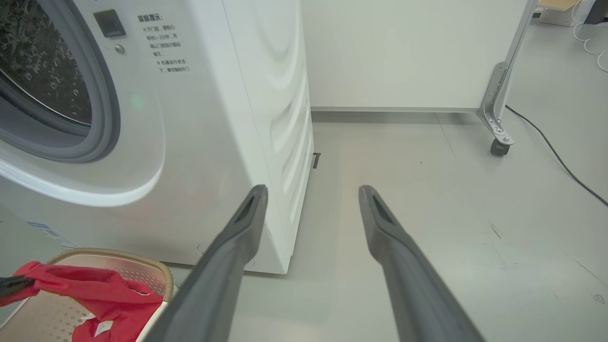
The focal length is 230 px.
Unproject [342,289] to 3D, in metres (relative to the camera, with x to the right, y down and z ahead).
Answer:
(0.086, 0.211, 0.478)

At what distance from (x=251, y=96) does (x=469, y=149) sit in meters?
0.772

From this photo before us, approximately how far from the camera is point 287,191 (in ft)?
1.519

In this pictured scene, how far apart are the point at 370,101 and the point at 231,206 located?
0.690m

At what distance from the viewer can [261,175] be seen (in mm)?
323

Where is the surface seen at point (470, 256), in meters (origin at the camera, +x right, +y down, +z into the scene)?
(0.370, 0.151, 0.493)

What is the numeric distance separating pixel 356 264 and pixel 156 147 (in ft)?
1.431

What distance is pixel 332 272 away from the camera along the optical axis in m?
0.506

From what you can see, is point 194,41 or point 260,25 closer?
point 194,41

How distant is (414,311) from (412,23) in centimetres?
83.1

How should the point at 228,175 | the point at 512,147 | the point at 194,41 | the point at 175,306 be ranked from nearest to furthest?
1. the point at 175,306
2. the point at 194,41
3. the point at 228,175
4. the point at 512,147

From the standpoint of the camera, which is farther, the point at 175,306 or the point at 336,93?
the point at 336,93

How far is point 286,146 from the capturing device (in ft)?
1.469

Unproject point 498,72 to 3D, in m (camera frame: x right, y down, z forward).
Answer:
(0.618, -0.356, 0.699)

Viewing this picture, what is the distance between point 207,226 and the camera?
385 millimetres

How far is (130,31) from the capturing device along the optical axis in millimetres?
200

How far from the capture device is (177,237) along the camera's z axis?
1.404 feet

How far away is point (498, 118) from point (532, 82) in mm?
578

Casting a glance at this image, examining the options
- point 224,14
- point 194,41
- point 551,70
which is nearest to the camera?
point 194,41

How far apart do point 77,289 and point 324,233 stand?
0.462 meters

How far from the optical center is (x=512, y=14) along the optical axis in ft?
1.950

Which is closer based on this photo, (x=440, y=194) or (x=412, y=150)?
(x=440, y=194)

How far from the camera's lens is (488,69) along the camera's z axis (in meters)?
0.698
